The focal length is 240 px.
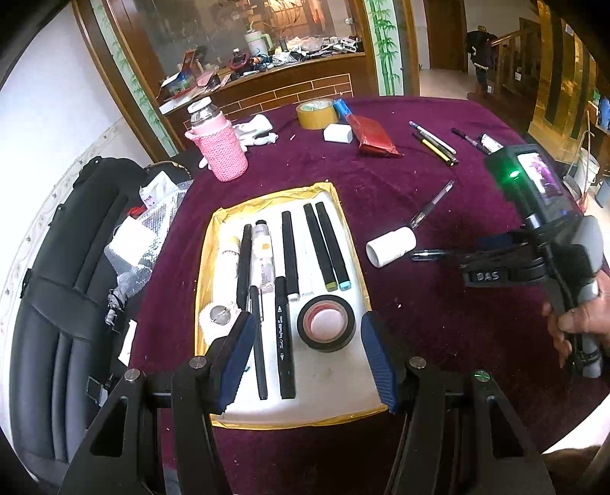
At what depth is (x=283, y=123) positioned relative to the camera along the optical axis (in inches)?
21.55

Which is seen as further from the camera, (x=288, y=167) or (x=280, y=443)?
(x=288, y=167)

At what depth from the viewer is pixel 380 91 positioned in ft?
3.498

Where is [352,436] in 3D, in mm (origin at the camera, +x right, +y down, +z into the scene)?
(45, 174, 175)

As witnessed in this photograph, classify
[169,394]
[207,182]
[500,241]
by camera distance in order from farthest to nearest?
[207,182] > [500,241] > [169,394]

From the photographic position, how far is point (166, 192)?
91.4cm

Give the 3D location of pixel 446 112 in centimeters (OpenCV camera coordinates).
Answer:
(39.1, -40.6, 47.2)

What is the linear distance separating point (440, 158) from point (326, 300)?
1.161ft

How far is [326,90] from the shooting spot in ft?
3.184

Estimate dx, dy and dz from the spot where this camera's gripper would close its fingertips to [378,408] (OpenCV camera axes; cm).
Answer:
(6.2, 9.4, 3.2)

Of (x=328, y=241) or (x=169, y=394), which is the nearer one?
(x=169, y=394)

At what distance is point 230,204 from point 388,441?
0.429 m

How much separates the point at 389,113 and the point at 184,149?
1287 mm

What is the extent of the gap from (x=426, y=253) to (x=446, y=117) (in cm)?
46.7

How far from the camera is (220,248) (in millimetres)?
322

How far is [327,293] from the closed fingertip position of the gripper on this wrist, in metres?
0.133

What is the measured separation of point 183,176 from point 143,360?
0.993 m

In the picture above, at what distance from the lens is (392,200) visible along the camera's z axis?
33.0cm

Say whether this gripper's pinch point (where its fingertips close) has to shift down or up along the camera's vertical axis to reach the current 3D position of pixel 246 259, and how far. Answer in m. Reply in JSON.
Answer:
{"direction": "up", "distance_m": 0.032}

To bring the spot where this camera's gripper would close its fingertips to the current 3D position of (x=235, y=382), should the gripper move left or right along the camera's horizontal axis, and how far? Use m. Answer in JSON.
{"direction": "left", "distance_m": 0.028}

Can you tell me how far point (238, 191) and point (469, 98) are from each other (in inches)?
133.30

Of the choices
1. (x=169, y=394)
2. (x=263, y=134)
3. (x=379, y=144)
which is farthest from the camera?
(x=263, y=134)

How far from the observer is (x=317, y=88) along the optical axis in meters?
0.954

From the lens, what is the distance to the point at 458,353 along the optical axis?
7.66 inches

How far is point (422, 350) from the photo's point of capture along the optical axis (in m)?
0.208

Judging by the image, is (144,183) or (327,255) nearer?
(327,255)

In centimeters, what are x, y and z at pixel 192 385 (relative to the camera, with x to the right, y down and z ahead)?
(-3.8, 4.2, 6.3)
